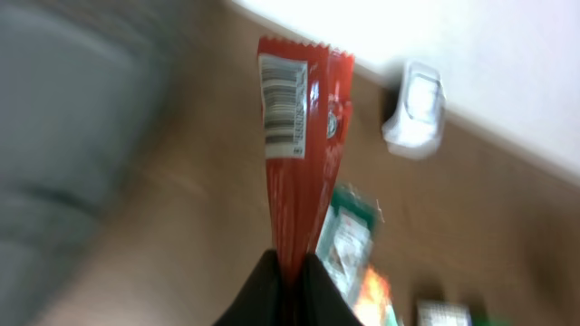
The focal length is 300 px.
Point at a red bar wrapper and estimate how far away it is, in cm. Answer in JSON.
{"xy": [304, 71], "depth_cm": 9.6}
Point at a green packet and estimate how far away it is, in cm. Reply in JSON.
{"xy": [345, 241], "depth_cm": 46.4}
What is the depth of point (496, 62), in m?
0.533
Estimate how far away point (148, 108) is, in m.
0.412
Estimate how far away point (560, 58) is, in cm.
49.8
